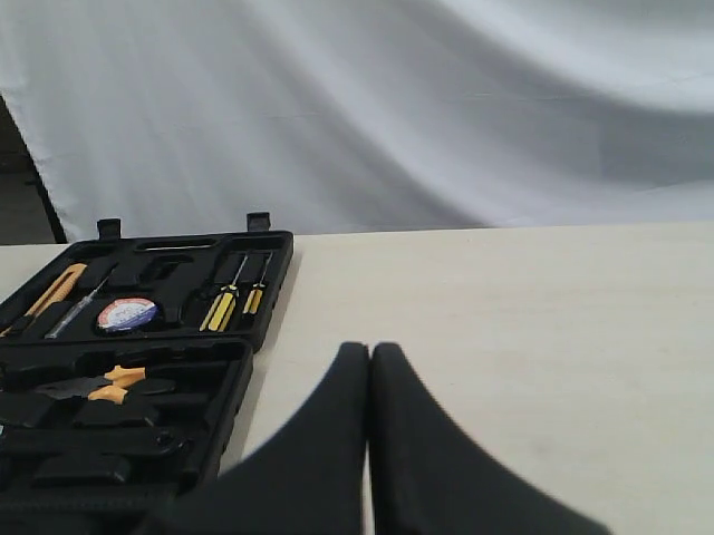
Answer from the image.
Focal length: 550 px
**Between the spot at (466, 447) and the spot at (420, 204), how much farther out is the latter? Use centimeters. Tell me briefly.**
The spot at (420, 204) is farther by 100.3 centimeters.

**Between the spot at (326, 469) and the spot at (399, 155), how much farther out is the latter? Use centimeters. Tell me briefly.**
The spot at (399, 155) is farther by 98.5 centimeters.

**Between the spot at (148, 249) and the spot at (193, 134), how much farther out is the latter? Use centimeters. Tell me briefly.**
The spot at (193, 134) is farther by 51.2 centimeters.

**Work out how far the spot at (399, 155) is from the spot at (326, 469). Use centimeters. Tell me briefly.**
Close to 100.9 centimeters.

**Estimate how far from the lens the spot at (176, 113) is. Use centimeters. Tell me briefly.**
Depth: 116.0 centimeters.

